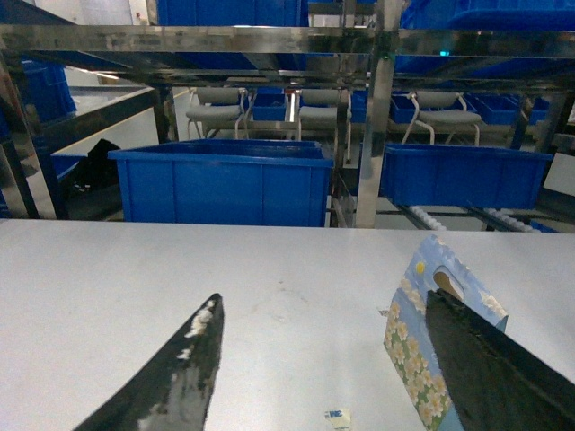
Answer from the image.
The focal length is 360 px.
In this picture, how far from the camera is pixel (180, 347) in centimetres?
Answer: 7.5 cm
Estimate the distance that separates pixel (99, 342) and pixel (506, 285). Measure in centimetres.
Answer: 56.7 cm
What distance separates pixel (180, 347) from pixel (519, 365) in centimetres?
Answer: 6.8 cm
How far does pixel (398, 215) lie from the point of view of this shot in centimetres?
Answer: 115.2 cm
